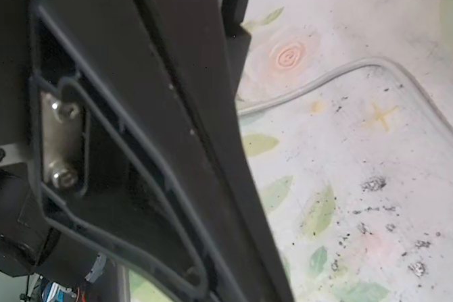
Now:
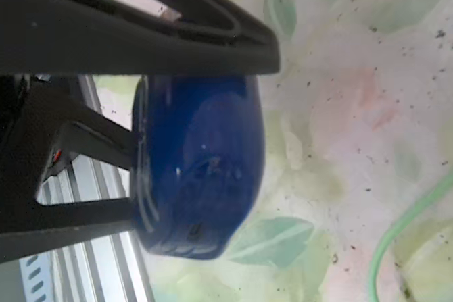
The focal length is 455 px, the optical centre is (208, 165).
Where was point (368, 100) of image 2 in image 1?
out of view
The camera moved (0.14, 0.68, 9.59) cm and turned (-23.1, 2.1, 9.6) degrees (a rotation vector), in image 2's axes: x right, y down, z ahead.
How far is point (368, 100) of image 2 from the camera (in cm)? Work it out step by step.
Same point in image 1: out of view, so can't triangulate
Depth ≈ 22.5 cm
